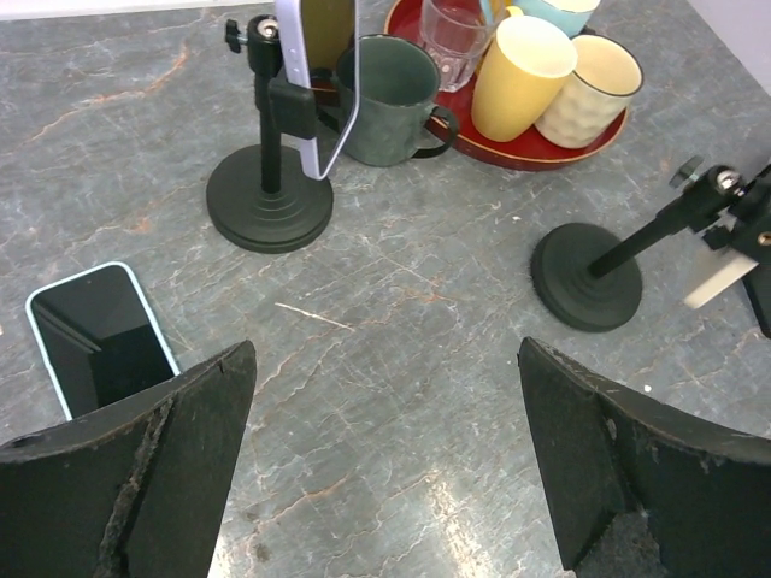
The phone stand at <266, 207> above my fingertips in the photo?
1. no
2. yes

2

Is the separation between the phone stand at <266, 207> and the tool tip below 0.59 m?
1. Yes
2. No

1

